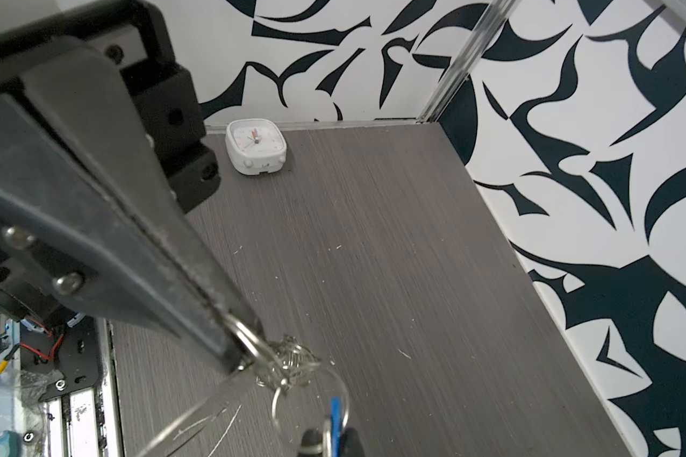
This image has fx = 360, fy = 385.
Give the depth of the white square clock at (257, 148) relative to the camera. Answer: 58.9 centimeters.
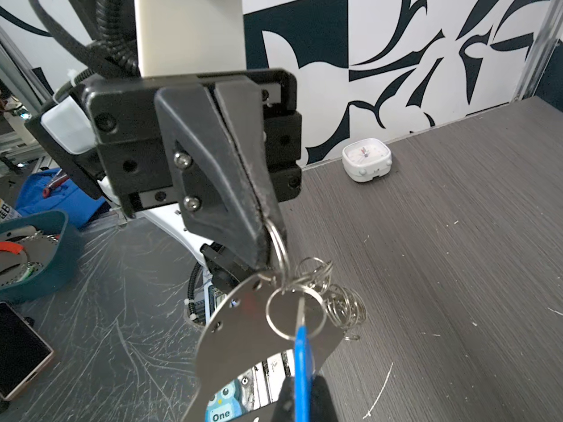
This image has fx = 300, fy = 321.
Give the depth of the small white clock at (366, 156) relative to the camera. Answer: 62.4 centimeters.
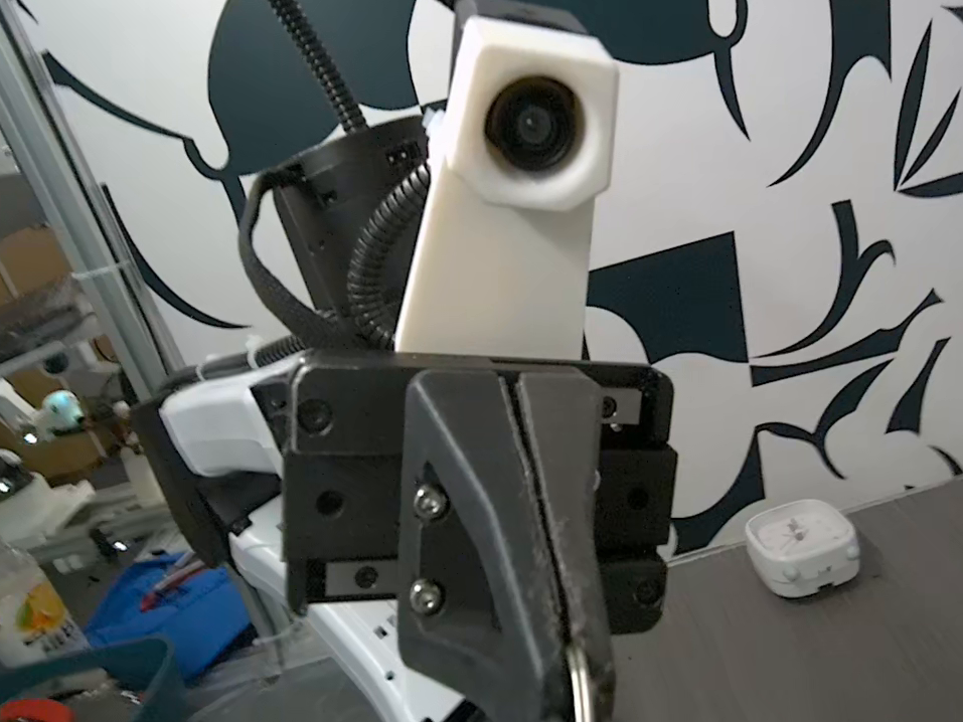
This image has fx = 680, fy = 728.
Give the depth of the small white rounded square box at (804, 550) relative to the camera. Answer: 61.7 centimeters.
